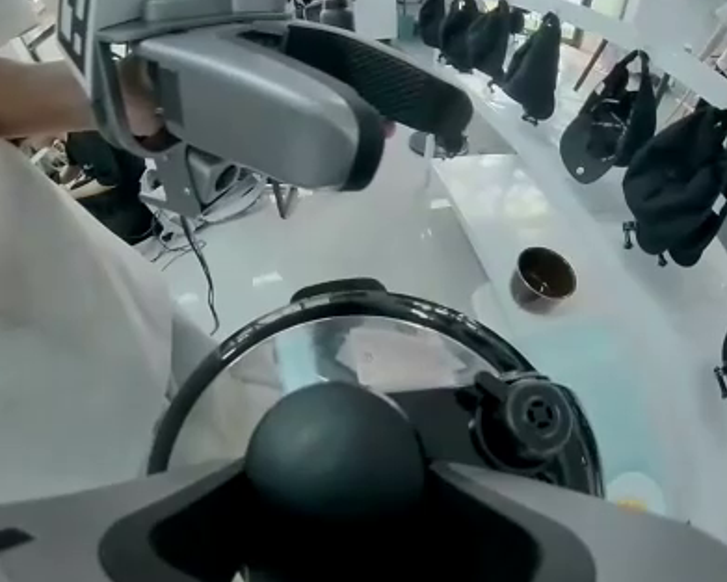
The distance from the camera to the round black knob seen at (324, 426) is 89 mm.
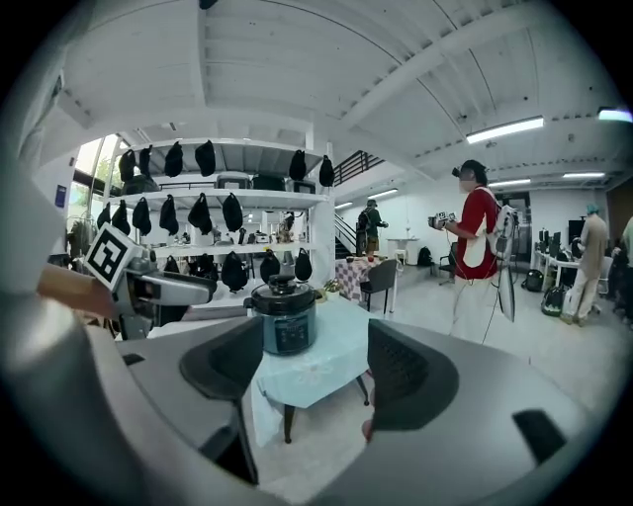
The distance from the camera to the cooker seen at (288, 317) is 445 mm.
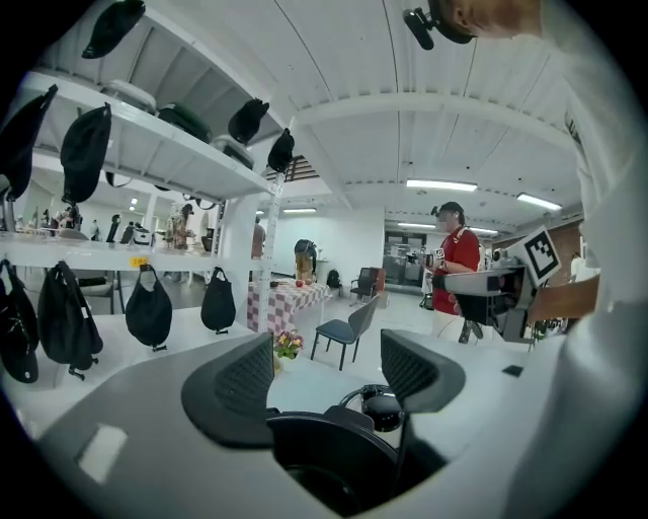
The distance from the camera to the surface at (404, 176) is 2694 mm.
